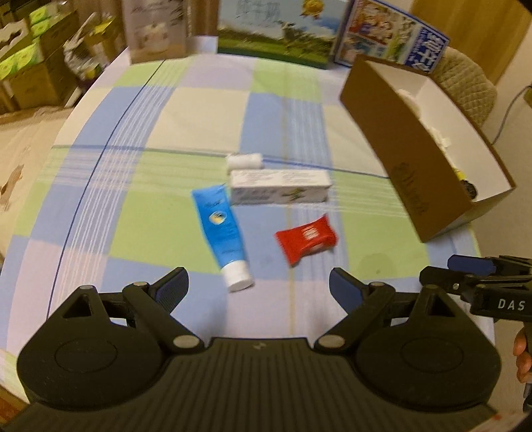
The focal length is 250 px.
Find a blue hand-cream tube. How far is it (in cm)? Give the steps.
Location: (218, 224)
Edges: (208, 242), (239, 232)
Span in pixels = sqrt((239 - 208)^2 + (242 - 232)^2) = 33 px
Actual span ≈ 3.7 cm
Depth = focal length * actual span / span in pixels = 250 * 3.7 / 33 = 28.0 cm
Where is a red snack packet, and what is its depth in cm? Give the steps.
Location: (316, 236)
Edges: (282, 249), (330, 227)
Span in pixels = sqrt((330 - 282)^2 + (249 - 227)^2) = 53 px
Actual span ≈ 6.1 cm
Depth = focal length * actual span / span in pixels = 250 * 6.1 / 53 = 28.8 cm
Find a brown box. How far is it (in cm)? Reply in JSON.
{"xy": [436, 201], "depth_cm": 27.9}
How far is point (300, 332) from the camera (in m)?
0.238
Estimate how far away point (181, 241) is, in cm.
27.4
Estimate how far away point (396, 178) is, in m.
0.356
